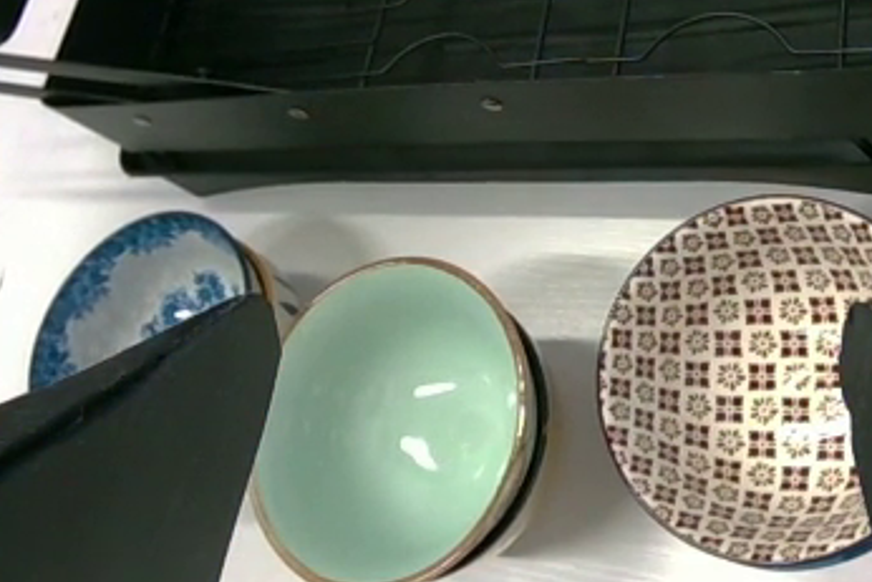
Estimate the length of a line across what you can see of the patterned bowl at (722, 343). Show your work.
Actual span ≈ 11.6 cm
Edges: (690, 543), (832, 204)
Span in pixels = sqrt((832 - 690)^2 + (543 - 204)^2) = 368 px
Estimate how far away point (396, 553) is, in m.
0.35
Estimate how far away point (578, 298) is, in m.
0.43
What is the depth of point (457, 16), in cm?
49.5
